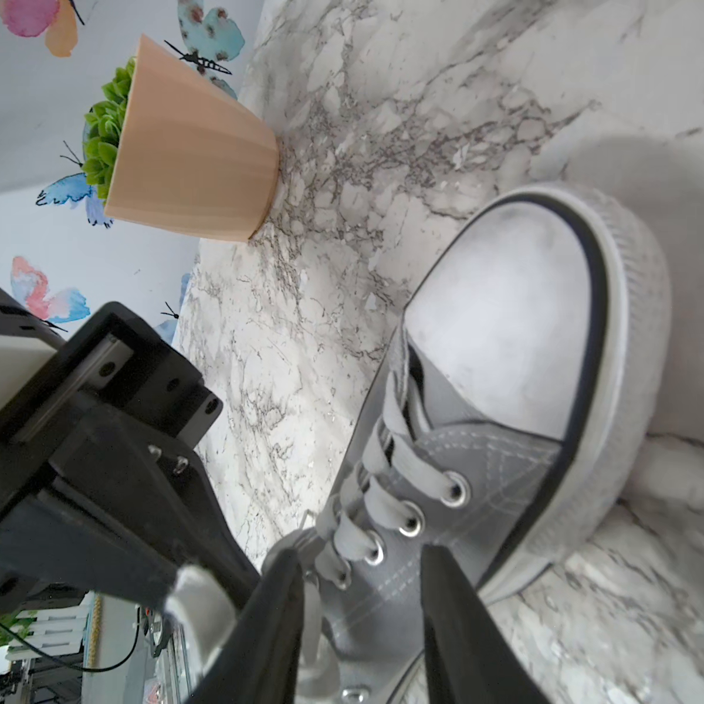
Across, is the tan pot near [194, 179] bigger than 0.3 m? Nope.
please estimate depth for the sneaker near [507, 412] Depth: 10 cm.
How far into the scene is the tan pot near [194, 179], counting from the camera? Roughly 32 cm.
